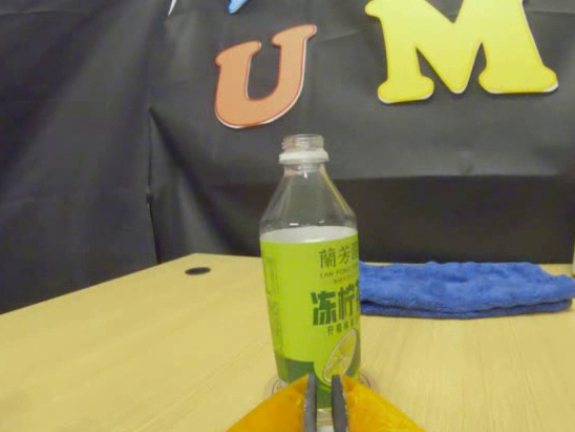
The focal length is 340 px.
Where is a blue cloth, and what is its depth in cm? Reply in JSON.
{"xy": [466, 288], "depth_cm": 41.8}
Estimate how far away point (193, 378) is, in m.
0.271
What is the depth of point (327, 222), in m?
0.181
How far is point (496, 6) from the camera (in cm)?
46.4
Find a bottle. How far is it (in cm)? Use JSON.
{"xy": [307, 225], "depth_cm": 17.9}
